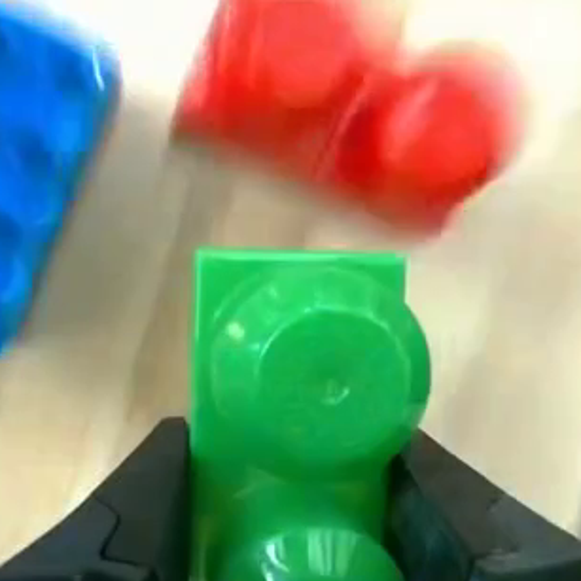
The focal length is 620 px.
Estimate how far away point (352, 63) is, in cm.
11.6
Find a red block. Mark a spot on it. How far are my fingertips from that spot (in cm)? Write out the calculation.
Where the fingertips would meet: pixel (274, 453), depth: about 11.0 cm
Red block: pixel (379, 123), depth: about 11.8 cm
Forward = object depth - fingertip depth = 11.8 - 11.0 = 0.8 cm
Right of the fingertips: about 2.1 cm
Down from the fingertips: about -6.2 cm
Total distance = sqrt(forward^2 + right^2 + down^2) = sqrt(0.8^2 + 2.1^2 + (-6.2)^2) = 6.6 cm
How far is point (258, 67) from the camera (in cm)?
11.2
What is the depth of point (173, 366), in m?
0.139
